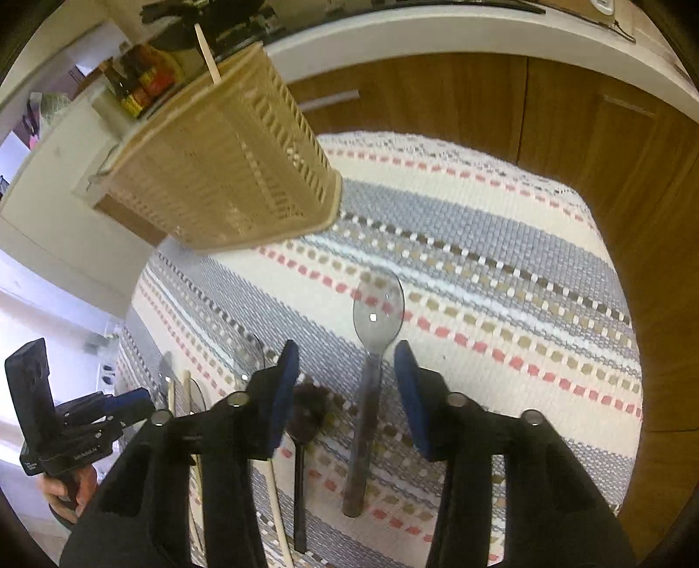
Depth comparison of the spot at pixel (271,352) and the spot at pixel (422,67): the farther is the spot at pixel (422,67).
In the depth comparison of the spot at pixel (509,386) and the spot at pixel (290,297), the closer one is the spot at pixel (509,386).
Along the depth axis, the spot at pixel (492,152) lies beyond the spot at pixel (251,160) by 8 inches.
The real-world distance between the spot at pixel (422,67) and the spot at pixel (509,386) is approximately 13 inches.
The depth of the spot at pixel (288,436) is 7 inches.
